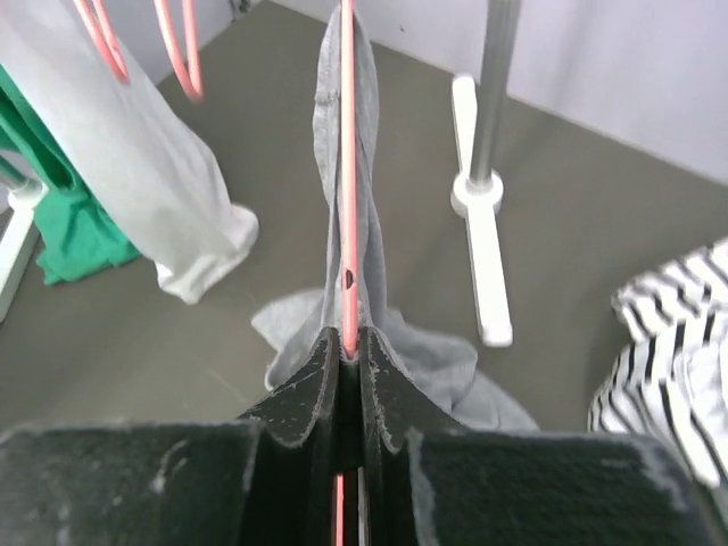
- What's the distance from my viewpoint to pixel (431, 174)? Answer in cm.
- Approximately 56.0 cm.
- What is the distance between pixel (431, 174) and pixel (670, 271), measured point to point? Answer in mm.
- Best guess: 285 mm.
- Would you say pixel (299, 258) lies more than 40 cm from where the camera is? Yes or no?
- yes
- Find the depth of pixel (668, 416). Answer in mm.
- Estimated at 327 mm.
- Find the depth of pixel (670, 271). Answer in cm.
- 36.9 cm or so.
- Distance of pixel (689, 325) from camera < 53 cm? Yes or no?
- yes
